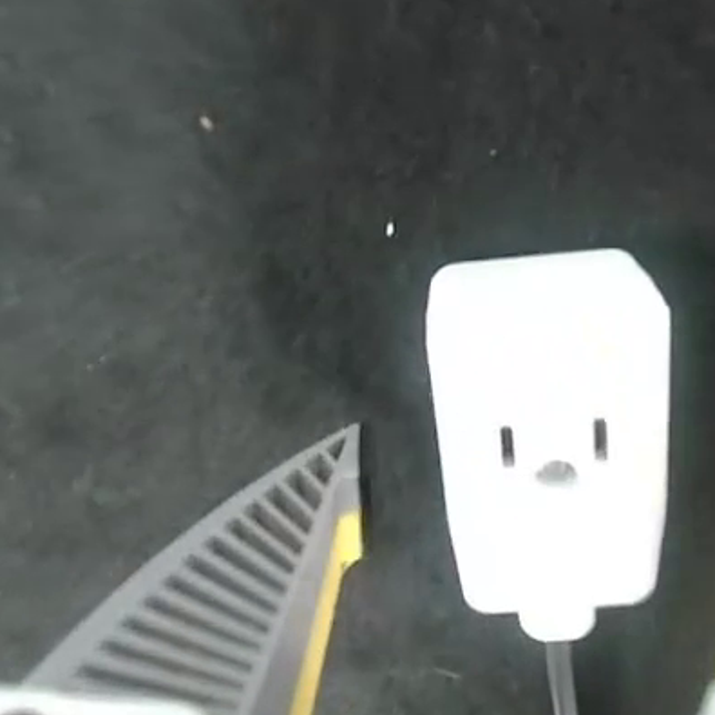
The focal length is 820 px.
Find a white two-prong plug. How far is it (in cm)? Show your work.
Location: (545, 344)
Opposite edges: (438, 445), (667, 445)
Apparent size = 667 - 438 = 229 px
Actual size ≈ 2.9 cm
Distance from the camera = focal length · actual size / apparent size = 820 · 2.9 / 229 = 10.4 cm
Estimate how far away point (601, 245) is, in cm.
12.0
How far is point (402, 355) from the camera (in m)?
0.127
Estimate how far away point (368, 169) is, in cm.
11.8
